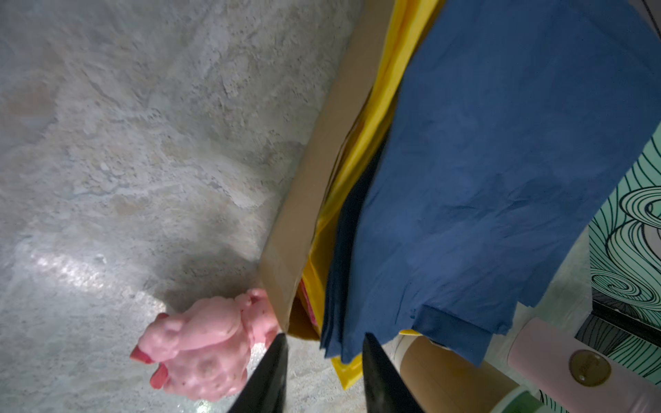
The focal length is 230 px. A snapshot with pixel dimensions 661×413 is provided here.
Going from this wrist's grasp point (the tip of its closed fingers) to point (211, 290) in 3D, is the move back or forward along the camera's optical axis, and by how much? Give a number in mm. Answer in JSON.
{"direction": "forward", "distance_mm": 47}

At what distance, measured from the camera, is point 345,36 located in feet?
0.443

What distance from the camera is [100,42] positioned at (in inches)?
3.67

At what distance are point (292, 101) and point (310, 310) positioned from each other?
10.7cm

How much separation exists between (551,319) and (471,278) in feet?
1.676

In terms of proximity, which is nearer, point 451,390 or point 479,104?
point 479,104

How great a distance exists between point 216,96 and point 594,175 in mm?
260

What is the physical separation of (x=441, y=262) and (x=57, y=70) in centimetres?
21.9

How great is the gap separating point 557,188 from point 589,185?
32 millimetres

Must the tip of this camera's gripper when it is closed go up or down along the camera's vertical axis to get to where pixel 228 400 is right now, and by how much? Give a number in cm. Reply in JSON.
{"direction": "down", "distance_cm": 7.8}

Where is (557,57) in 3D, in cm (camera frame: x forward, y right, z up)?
(13.4, 13.5, 8.4)

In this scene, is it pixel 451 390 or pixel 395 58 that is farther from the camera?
pixel 451 390

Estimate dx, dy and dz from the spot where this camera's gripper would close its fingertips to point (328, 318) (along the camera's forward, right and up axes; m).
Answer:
(0.005, 0.002, 0.009)

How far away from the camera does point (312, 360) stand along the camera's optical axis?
20.0cm

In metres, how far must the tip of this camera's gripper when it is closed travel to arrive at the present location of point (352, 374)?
0.030

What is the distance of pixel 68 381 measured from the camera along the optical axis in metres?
0.121

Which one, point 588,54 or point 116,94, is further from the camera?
point 588,54

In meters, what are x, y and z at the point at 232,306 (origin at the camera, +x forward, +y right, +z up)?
(0.113, -0.045, -0.042)

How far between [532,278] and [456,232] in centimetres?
10.1

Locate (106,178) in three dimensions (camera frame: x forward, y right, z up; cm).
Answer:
(10.6, -10.0, 1.5)

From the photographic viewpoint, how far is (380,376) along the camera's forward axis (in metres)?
0.072

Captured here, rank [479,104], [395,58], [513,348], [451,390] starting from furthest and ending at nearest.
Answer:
[513,348] > [451,390] > [479,104] > [395,58]

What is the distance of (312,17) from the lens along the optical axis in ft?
0.409

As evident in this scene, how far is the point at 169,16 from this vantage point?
0.100 meters

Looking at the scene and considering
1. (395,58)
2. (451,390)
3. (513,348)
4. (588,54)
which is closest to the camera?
(395,58)

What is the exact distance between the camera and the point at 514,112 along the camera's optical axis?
13.7 cm

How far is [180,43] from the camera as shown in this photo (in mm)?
104
